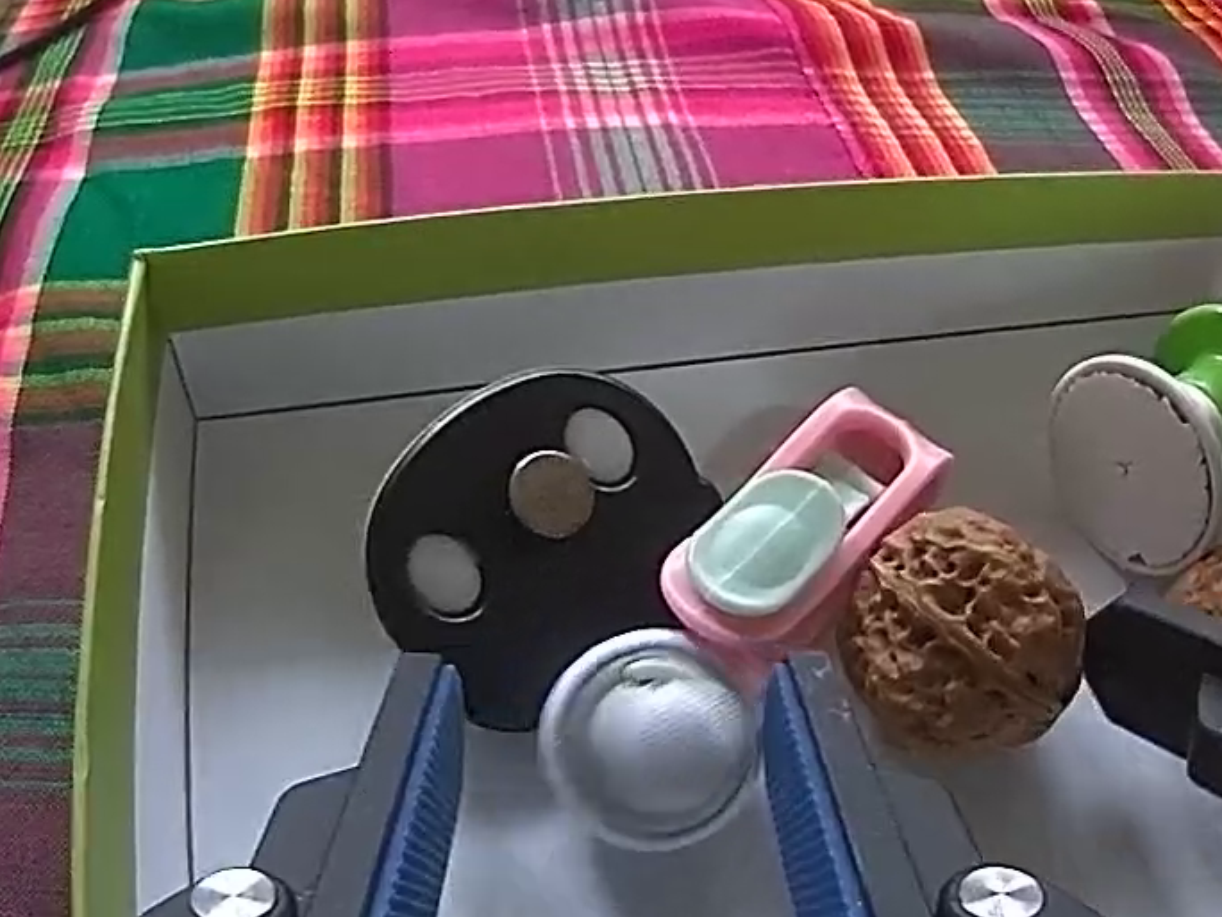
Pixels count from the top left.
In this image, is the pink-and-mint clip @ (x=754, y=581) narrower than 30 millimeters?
yes
